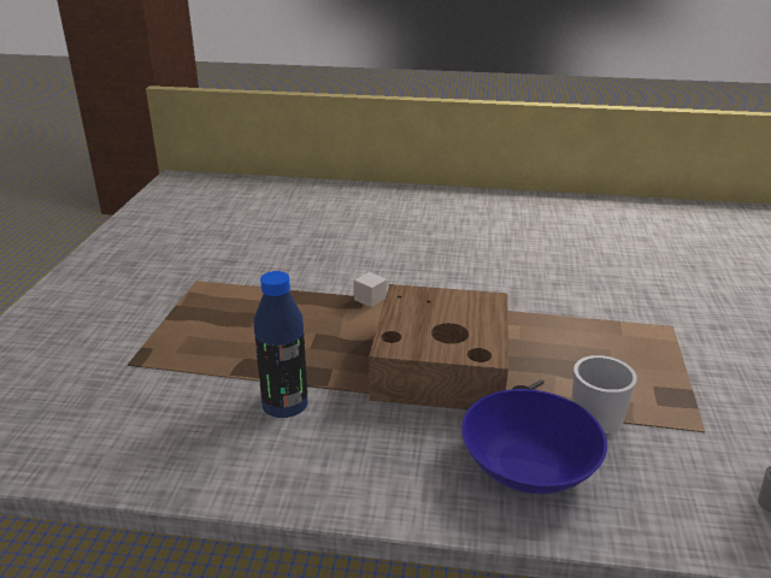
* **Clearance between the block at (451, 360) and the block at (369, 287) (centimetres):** 5
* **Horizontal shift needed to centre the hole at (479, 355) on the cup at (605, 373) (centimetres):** 14
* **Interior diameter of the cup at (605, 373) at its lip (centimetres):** 6
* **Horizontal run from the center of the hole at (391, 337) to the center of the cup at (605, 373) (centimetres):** 24
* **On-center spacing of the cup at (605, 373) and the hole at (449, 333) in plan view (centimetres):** 18
